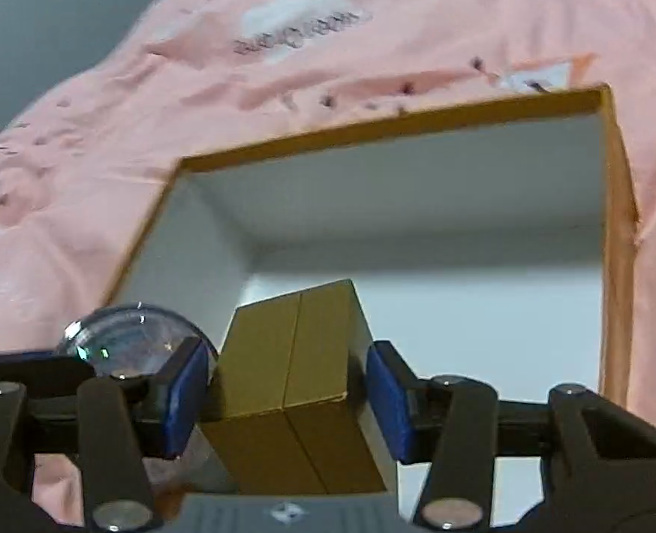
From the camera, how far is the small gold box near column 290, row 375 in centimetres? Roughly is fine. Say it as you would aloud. thirteen centimetres
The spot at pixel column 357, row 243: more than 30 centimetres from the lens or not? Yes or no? yes
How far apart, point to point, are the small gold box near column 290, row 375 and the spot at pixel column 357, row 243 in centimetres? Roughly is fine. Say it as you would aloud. twenty-nine centimetres
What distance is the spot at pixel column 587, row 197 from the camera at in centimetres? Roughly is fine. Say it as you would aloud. thirty centimetres
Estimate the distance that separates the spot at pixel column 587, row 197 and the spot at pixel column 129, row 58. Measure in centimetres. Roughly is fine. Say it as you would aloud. sixty-three centimetres
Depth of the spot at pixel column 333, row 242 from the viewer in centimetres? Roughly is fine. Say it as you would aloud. forty-three centimetres
